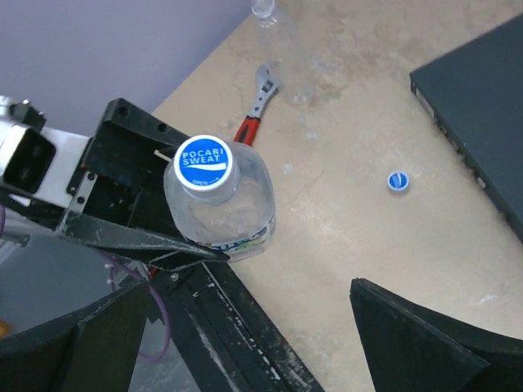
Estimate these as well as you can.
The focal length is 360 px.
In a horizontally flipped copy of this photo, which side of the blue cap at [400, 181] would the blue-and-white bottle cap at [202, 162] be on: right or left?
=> right
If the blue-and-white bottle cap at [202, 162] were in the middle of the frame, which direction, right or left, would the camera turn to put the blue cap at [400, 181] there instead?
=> right
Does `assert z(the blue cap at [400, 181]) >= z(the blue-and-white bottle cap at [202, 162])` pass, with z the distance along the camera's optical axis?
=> yes
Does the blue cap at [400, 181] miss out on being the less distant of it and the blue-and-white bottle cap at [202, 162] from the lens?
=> yes
